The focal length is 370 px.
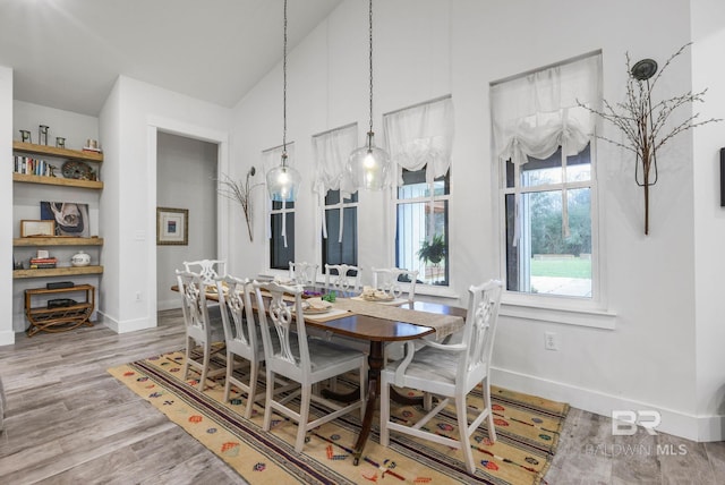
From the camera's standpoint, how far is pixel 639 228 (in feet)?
8.13

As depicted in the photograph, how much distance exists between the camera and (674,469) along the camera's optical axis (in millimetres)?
1991

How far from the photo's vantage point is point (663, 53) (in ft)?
7.82

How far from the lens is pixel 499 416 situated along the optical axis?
258cm

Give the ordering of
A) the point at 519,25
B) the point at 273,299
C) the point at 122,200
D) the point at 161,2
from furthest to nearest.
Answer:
the point at 122,200 → the point at 161,2 → the point at 519,25 → the point at 273,299

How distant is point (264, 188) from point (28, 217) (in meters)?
3.08

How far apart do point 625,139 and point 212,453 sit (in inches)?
130

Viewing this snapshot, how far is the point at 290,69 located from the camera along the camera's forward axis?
5.02m

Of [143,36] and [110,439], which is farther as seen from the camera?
[143,36]

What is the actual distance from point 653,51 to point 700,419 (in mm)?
2335

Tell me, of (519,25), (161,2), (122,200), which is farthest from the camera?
(122,200)

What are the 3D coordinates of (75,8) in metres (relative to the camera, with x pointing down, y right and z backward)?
(-2.38, -2.92, -3.78)

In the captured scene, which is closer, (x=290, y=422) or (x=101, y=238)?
(x=290, y=422)

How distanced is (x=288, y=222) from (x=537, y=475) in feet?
13.3

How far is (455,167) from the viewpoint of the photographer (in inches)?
132

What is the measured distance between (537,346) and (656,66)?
2.07 metres

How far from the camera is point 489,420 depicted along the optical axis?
7.37ft

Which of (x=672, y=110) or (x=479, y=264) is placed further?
(x=479, y=264)

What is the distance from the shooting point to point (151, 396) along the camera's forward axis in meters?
2.90

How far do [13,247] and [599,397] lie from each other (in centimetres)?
637

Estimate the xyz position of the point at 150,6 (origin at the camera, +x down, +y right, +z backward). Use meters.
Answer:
(-2.52, -2.27, -3.98)

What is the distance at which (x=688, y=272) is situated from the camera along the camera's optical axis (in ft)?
7.55

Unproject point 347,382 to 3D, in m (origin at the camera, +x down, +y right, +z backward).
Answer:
(1.20, -0.13, -3.21)
